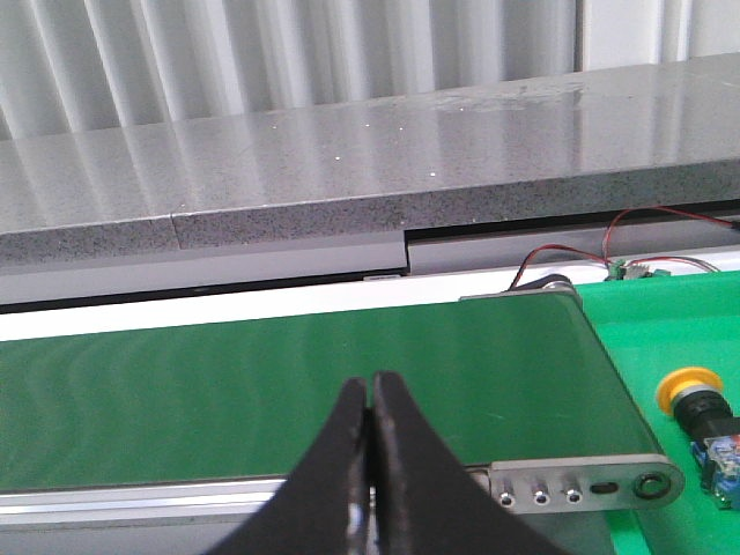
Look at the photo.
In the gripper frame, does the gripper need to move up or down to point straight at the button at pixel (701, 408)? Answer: Down.
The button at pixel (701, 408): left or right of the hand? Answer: Right.
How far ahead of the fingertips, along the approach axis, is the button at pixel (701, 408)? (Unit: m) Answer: Roughly 0.183 metres.
